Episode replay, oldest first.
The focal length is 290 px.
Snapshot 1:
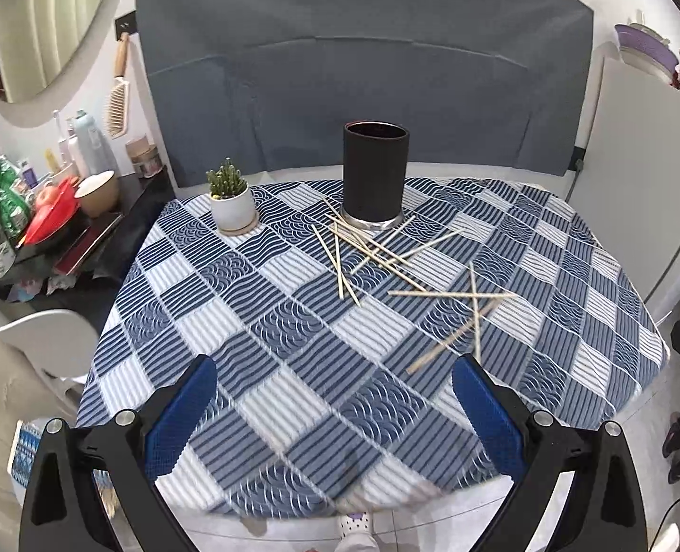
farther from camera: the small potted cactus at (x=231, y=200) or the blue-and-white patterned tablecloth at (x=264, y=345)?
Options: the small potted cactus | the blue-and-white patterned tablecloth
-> the small potted cactus
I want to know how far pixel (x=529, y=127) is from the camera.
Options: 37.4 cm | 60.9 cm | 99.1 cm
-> 60.9 cm
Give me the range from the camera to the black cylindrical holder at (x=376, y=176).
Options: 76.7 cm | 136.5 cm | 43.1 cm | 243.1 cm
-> 43.1 cm
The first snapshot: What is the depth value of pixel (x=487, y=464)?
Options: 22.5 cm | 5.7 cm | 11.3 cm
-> 22.5 cm
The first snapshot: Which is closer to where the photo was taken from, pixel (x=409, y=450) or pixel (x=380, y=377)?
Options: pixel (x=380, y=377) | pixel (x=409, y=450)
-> pixel (x=409, y=450)
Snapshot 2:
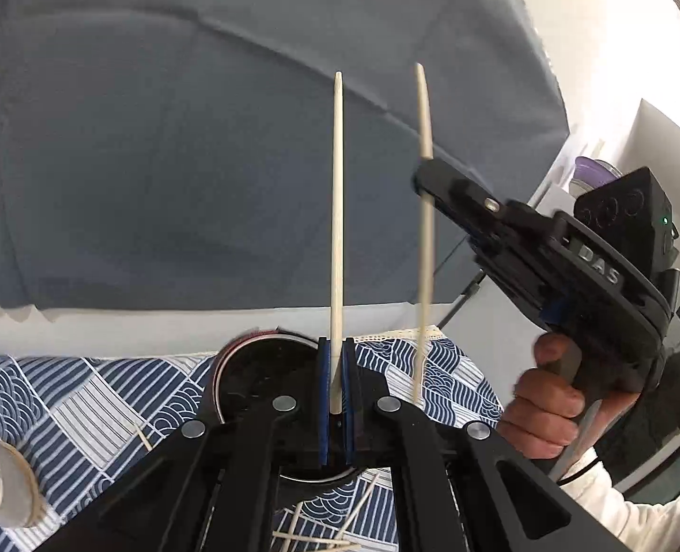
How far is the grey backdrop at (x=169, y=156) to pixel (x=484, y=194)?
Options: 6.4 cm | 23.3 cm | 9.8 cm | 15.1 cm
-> 23.3 cm
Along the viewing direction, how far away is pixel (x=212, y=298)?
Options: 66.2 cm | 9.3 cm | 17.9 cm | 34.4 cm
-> 34.4 cm
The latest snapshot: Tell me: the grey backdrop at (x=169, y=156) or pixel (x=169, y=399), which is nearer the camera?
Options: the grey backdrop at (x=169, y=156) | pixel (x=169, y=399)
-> the grey backdrop at (x=169, y=156)
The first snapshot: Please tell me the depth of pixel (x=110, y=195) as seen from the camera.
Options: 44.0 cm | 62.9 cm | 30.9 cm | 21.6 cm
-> 44.0 cm
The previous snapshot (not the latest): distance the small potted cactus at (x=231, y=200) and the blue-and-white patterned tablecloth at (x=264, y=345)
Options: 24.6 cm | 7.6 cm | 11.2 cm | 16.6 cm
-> 24.6 cm
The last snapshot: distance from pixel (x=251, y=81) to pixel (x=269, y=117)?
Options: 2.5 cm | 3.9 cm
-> 3.9 cm
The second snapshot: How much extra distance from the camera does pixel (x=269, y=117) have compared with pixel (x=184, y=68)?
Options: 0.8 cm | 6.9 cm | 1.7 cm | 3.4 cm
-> 6.9 cm
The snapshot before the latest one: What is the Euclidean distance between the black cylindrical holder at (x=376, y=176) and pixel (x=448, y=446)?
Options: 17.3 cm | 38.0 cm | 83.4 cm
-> 38.0 cm
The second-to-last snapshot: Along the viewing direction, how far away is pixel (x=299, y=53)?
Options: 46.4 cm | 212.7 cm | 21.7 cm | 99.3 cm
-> 46.4 cm
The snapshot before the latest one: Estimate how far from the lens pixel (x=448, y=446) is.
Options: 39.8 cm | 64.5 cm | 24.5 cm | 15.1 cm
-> 24.5 cm
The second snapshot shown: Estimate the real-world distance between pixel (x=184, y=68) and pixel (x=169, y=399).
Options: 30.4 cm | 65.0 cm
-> 30.4 cm
